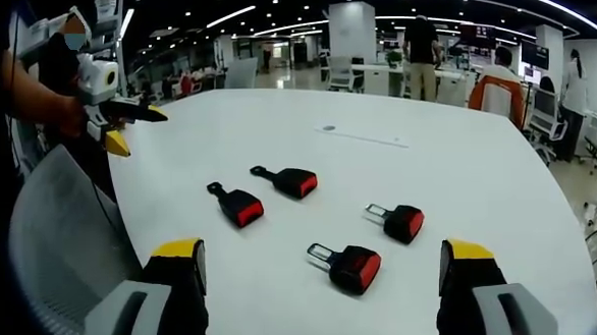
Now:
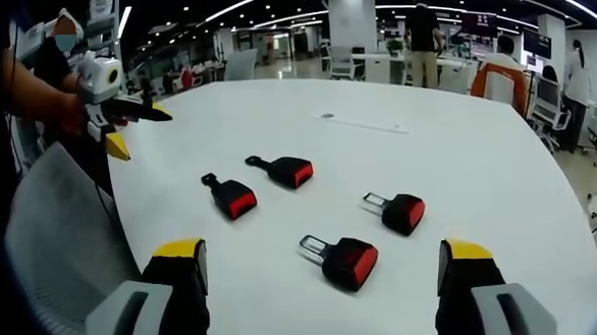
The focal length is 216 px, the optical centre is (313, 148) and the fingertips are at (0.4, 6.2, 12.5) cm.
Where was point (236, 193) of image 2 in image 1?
[244, 203]
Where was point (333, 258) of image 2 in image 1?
[340, 264]
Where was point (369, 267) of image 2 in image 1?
[373, 272]
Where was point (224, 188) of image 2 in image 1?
[231, 197]
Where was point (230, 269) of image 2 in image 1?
[237, 274]
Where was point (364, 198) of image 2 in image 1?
[366, 208]
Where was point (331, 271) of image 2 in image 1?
[337, 276]
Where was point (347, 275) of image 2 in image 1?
[353, 280]
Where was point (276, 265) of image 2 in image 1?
[284, 271]
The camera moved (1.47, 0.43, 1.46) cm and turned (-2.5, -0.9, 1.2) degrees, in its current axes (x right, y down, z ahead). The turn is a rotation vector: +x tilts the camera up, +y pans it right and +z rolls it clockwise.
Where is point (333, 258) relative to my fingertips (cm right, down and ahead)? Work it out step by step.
Same point in image 1: (340, 264)
Lens distortion: too large to triangulate
Estimated depth ≈ 20.1 cm
Right of the camera ≈ 2.1 cm
Down from the camera ≈ 11.2 cm
From the fingertips = (right, down, depth) − fingertips = (2.1, 11.2, 20.1) − (0.4, 6.2, 12.5) = (1.7, 5.0, 7.6) cm
Between the fingers? no
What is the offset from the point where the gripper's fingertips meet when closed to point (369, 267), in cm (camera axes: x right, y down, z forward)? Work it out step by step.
Same point in image 1: (373, 272)
Lens distortion: too large to triangulate
Estimated depth ≈ 19.3 cm
Right of the camera ≈ 5.8 cm
Down from the camera ≈ 12.2 cm
From the fingertips = (right, down, depth) − fingertips = (5.8, 12.2, 19.3) − (0.4, 6.2, 12.5) = (5.4, 6.0, 6.8) cm
Between the fingers? no
